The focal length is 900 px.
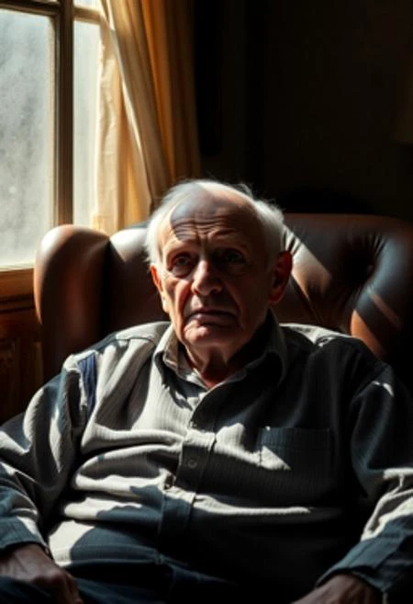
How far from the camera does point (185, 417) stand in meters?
1.61

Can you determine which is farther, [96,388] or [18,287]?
[18,287]

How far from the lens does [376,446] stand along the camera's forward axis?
1.48 metres

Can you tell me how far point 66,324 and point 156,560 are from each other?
64 centimetres

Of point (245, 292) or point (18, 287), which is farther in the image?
point (18, 287)

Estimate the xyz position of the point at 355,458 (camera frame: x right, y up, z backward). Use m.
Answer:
(0.25, -0.26, -1.52)

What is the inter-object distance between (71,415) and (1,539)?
0.30 m

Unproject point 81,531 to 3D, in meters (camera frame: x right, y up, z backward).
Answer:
(-0.22, -0.40, -1.55)

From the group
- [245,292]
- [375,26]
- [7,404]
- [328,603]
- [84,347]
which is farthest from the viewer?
[375,26]

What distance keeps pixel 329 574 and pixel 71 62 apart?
5.73 ft

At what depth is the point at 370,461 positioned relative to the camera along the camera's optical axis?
1.48m

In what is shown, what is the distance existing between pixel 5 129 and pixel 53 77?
23 centimetres

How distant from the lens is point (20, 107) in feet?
8.20

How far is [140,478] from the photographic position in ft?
5.18

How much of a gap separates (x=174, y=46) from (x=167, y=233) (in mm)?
1302

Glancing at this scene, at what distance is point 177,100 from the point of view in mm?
2807

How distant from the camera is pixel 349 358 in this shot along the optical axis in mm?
1616

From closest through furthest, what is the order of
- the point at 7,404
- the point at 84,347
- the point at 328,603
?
the point at 328,603 → the point at 84,347 → the point at 7,404

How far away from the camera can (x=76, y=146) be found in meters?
2.68

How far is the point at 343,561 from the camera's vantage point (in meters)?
1.36

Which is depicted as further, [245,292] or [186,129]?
[186,129]

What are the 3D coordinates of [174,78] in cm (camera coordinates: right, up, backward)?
(-10, 70, -280)

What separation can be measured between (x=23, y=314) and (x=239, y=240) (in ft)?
3.38
